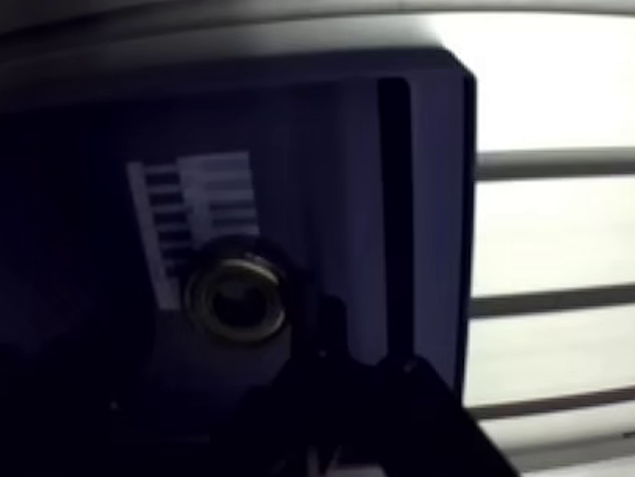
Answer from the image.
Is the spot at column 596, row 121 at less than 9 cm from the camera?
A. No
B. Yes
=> A
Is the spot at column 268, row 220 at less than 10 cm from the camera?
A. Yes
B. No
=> B
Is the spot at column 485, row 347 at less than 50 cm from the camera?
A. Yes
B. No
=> A
